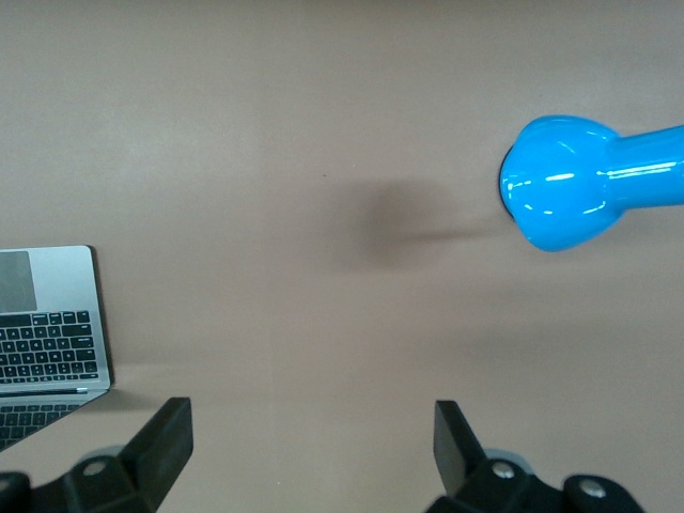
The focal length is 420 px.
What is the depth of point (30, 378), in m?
0.588
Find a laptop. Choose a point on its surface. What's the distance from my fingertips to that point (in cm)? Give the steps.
Where the fingertips would meet: at (317, 408), depth: about 16.4 cm
Laptop: at (56, 369), depth: about 58.6 cm
Ahead = object depth - fingertip depth = 58.6 - 16.4 = 42.2 cm
Right of the fingertips: about -40.2 cm
Down from the fingertips: about 9.9 cm
Distance = sqrt(ahead^2 + right^2 + down^2) = sqrt(42.2^2 + (-40.2)^2 + 9.9^2) = 59.1 cm
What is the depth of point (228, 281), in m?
0.581
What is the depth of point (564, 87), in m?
0.551
